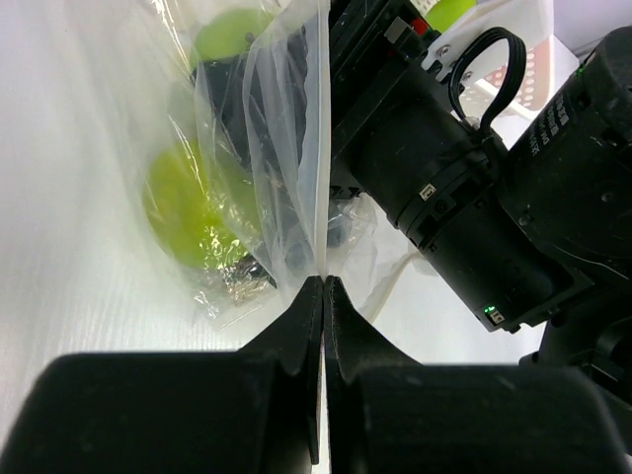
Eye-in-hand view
How distant is the point at (x=110, y=212) from the point at (x=587, y=311), in metres? Leave out the unit.
0.247
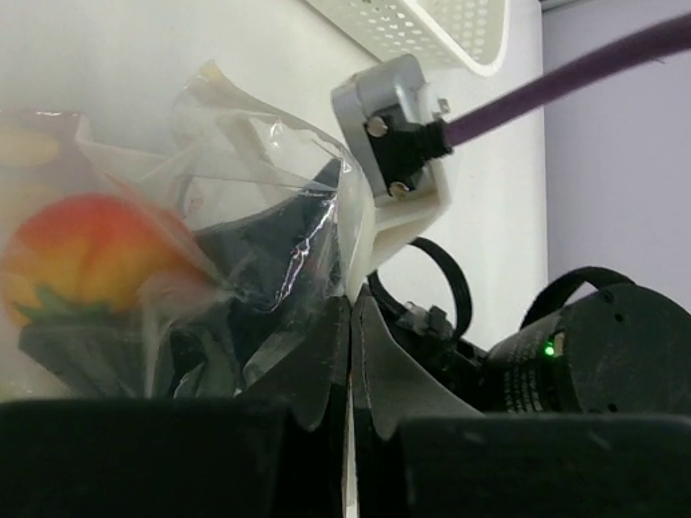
How distant is the point at (x=449, y=451) from the point at (x=656, y=485), in metres? Leave out the unit.
0.012
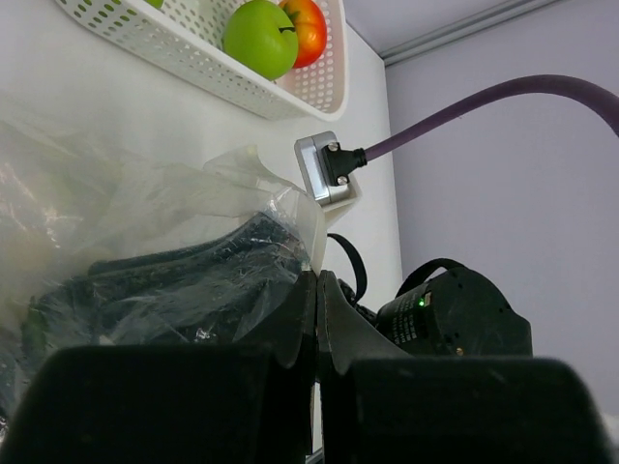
How distant is the point at (x=449, y=330) from the point at (x=408, y=327), in metres? Leave out the unit.
0.021
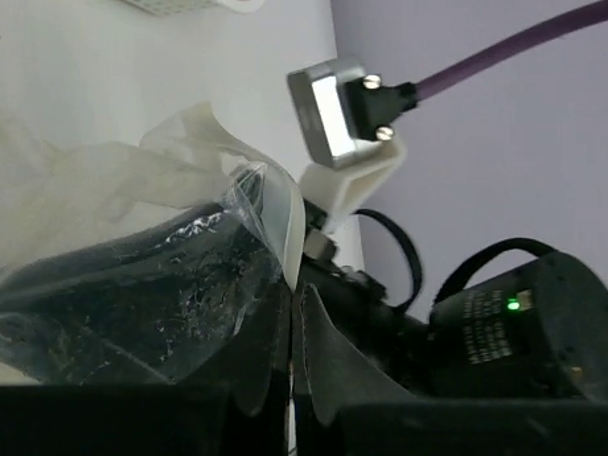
How distant is the point at (x=578, y=253) from the point at (x=93, y=64), in metres? Leave out the unit.
0.622
